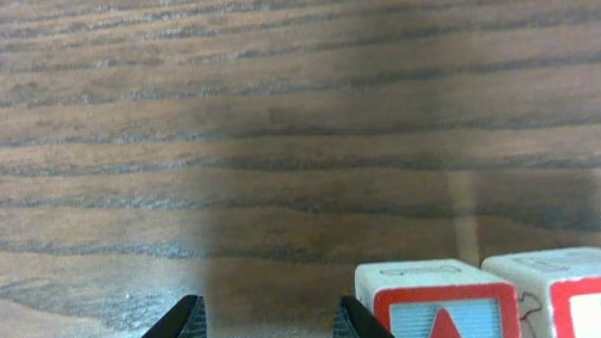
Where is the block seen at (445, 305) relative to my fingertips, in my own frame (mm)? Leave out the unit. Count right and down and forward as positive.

[38, -14, -10]

